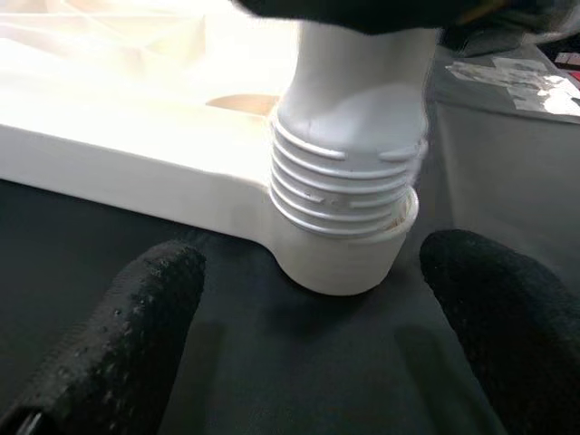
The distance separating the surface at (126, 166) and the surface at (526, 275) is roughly 13.9 centimeters.
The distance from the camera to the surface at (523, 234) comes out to 19.1 centimeters.
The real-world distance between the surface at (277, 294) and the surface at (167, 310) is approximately 7.4 centimeters.
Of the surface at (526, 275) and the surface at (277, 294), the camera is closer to the surface at (526, 275).
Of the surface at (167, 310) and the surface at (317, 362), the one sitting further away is the surface at (317, 362).
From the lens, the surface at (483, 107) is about 31.4 centimeters away.
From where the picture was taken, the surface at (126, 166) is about 14.7 centimeters away.
